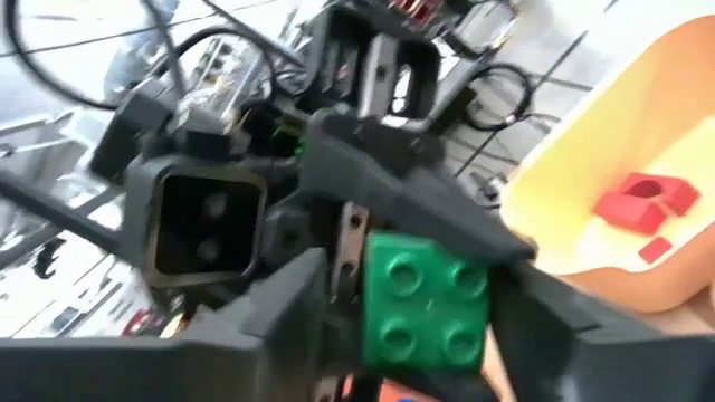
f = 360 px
Tell me how far the end effector's fingertips are from the red block at <631, 212>. (Unit: cm) Answer in a sentence.
Distance from the claw tips to the red block at <631, 212> is estimated at 40.6 centimeters.
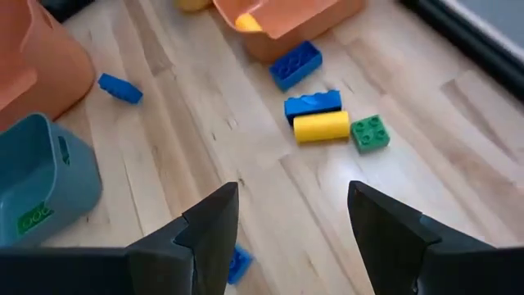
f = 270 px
Tell me how far the end effector's fingertips are from the yellow block at <324, 126>. (Unit: cm) Answer in a sentence.
Distance from the claw tips to the yellow block at <324, 126> is estimated at 19.6 centimeters.
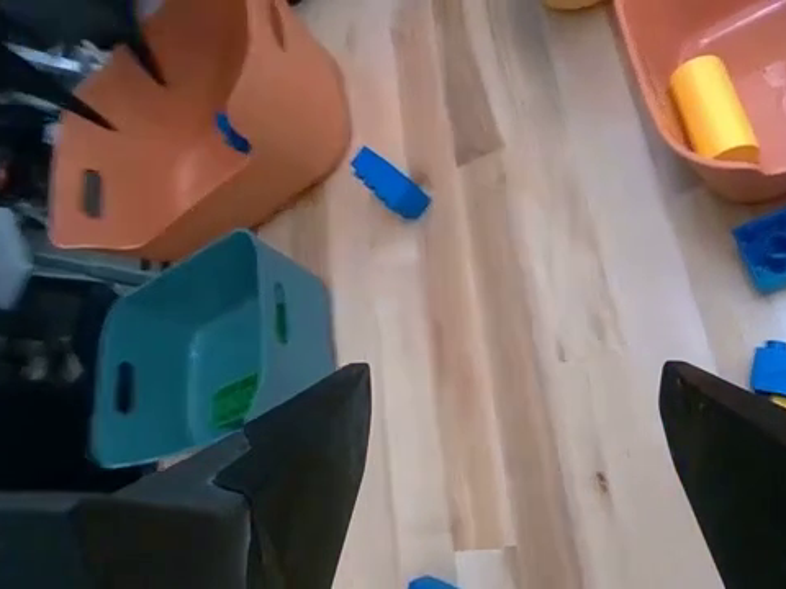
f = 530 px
Tell me how far the end effector's fingertips are from the yellow block at <721, 133>. (Unit: cm) Answer in a sentence.
Distance from the claw tips to the yellow block at <721, 133> is estimated at 22.9 centimeters.
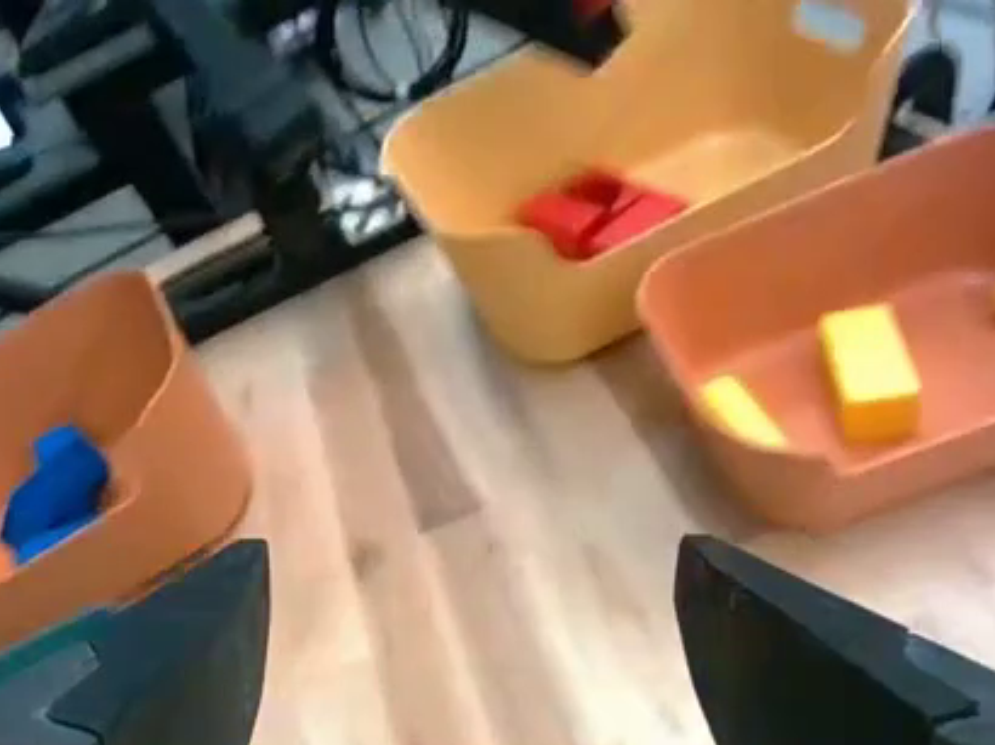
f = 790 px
Tell me how far the end effector's fingertips are from the yellow block at <872, 367>. (Unit: cm) Answer in a sentence.
Distance from the claw tips to the yellow block at <872, 367> is estimated at 33.7 centimeters.
